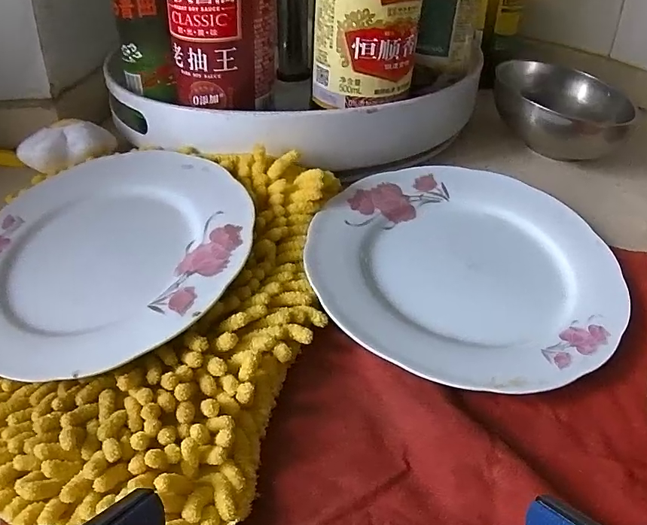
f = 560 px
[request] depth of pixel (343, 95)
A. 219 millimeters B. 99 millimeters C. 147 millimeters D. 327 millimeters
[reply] D
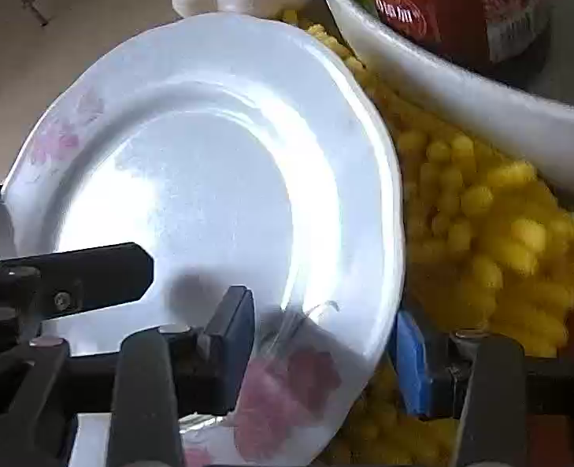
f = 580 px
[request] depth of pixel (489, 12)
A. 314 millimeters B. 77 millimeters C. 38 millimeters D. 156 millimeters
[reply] D
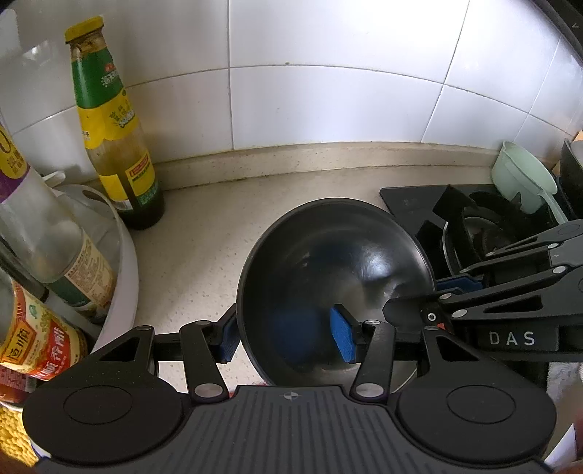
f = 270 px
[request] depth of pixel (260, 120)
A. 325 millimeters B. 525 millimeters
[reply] A
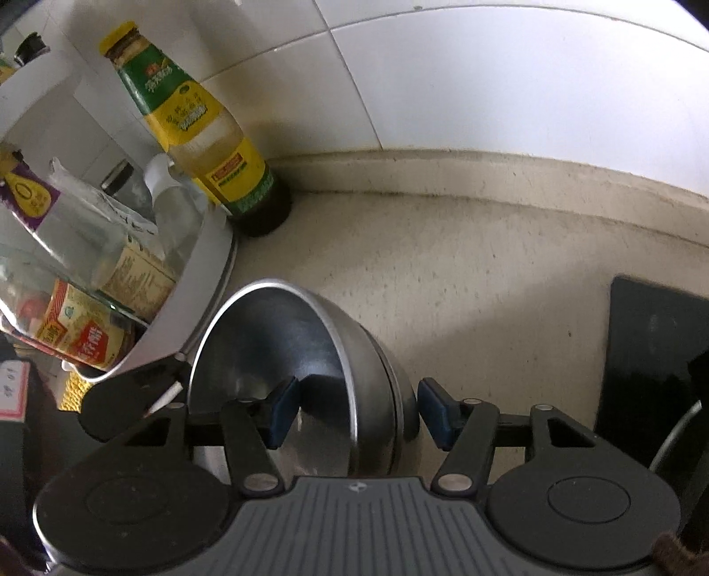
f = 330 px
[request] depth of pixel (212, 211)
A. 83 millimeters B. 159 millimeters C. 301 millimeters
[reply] C
